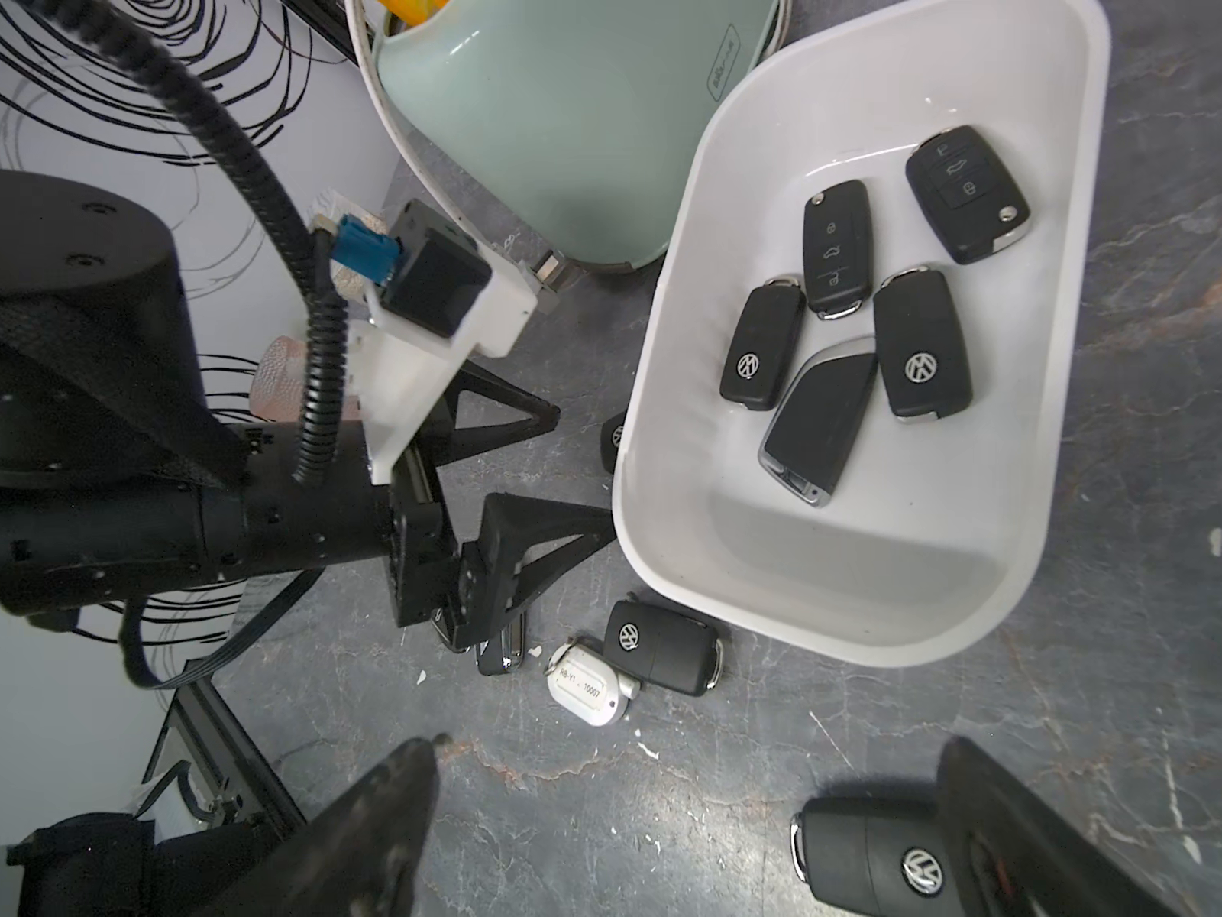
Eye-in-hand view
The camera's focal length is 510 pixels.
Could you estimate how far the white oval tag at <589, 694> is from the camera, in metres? approx. 0.276 m
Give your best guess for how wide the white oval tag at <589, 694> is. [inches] approx. 1.3 in
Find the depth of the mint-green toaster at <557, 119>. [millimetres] approx. 249 mm
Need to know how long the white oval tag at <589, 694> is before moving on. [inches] approx. 2.0 in
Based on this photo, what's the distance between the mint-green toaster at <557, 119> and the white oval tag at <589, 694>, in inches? approx. 10.7 in
